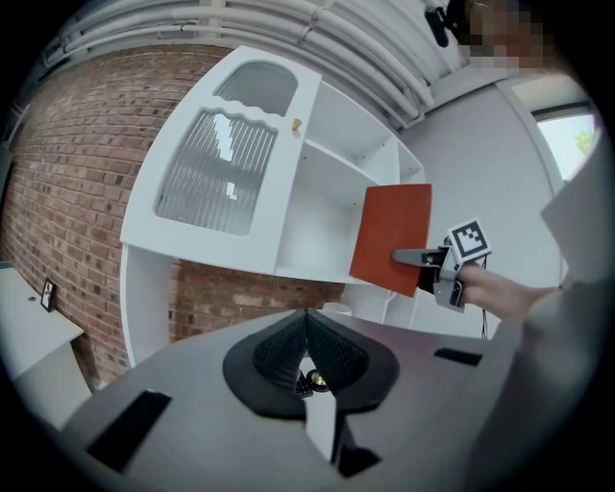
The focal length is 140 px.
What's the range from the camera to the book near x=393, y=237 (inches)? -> About 12.0 in
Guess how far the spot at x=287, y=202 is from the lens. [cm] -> About 27.5 cm
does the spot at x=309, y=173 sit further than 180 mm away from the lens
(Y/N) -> Y
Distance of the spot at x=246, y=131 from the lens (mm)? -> About 242 mm
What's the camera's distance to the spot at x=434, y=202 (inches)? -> About 31.6 in
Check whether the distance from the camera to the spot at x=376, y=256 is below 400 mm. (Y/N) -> Y
